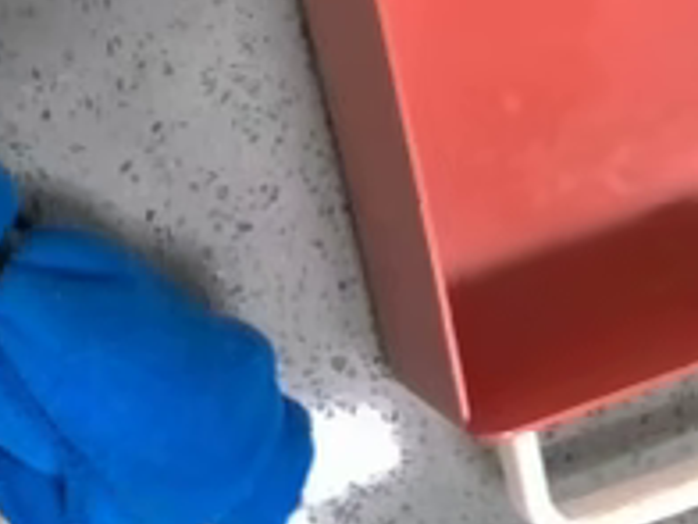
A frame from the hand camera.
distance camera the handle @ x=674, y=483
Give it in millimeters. 331 mm.
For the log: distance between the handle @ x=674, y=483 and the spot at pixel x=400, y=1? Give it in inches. 6.1 in.
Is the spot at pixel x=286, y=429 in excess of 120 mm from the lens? Yes.
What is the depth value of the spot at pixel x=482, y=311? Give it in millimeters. 340 mm.
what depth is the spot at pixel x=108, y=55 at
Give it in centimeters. 30.5 cm.
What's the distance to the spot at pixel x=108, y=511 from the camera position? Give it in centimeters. 28.1 cm.
